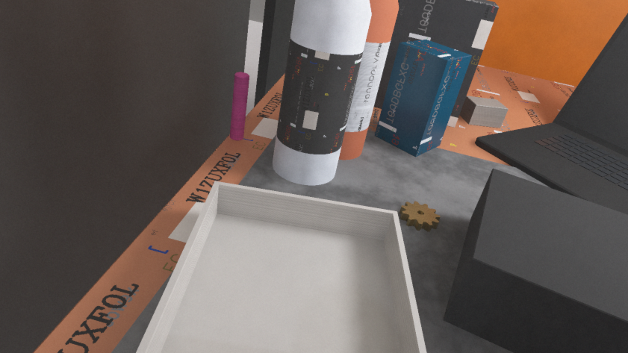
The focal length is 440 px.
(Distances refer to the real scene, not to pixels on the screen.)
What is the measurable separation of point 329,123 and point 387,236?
0.430ft

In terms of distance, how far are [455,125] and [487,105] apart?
0.229 ft

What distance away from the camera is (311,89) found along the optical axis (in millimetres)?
433

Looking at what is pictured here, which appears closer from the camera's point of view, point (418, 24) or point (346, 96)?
point (346, 96)

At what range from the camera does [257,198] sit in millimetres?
404

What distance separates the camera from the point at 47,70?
0.52 metres

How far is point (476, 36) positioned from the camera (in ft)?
2.14

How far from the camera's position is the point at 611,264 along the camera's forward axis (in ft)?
1.12

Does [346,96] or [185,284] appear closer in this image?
[185,284]

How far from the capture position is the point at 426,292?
37.6 centimetres

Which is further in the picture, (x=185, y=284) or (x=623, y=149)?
(x=623, y=149)

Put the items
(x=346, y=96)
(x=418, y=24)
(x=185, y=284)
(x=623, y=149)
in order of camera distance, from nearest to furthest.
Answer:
(x=185, y=284) → (x=346, y=96) → (x=418, y=24) → (x=623, y=149)

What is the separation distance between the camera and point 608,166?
66.1 centimetres

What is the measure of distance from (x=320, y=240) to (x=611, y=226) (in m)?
0.26

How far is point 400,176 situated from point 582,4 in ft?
2.70

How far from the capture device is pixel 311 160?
1.555ft

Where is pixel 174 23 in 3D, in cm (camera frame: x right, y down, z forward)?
(-25.6, -28.1, 80.0)

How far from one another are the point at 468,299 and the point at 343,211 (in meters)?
0.13

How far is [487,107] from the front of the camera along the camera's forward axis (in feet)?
2.41

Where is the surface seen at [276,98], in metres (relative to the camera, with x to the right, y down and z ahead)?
(-0.060, -0.126, 0.703)

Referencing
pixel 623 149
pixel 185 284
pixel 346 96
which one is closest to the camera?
pixel 185 284

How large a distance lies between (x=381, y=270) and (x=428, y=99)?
26.7 cm

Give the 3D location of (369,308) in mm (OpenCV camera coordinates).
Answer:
(44, 104, 346)
